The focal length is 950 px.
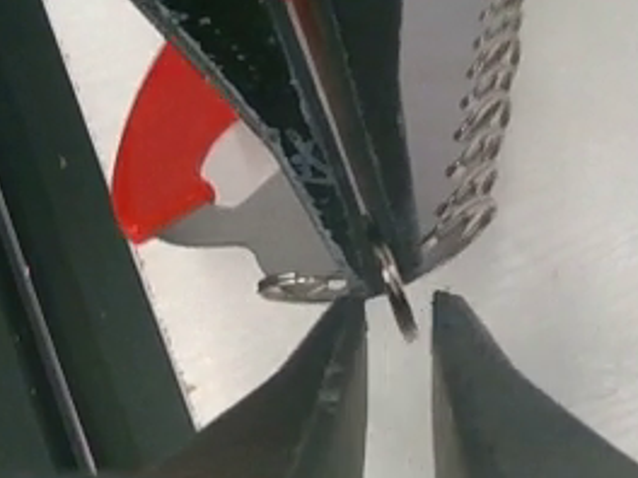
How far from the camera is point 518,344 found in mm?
242

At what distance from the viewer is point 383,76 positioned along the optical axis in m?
0.132

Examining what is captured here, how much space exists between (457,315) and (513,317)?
4.46 inches

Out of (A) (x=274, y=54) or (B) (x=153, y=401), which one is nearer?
(A) (x=274, y=54)

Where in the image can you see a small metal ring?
(395, 298)

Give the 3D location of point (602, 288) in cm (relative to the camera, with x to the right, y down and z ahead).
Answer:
(7.4, 1.3, 24.0)

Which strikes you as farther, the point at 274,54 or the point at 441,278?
the point at 441,278

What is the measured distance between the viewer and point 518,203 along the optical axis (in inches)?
9.72

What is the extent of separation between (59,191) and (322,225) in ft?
0.478

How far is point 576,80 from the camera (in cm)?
24.8

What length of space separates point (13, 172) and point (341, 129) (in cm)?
16.5

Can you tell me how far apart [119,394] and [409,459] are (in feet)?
0.265

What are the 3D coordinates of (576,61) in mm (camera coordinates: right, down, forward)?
(70, -48, 249)

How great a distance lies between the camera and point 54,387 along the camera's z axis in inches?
10.48

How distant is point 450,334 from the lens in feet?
0.415

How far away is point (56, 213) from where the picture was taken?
0.273 m

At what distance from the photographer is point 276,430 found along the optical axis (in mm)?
93

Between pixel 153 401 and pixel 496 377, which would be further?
pixel 153 401
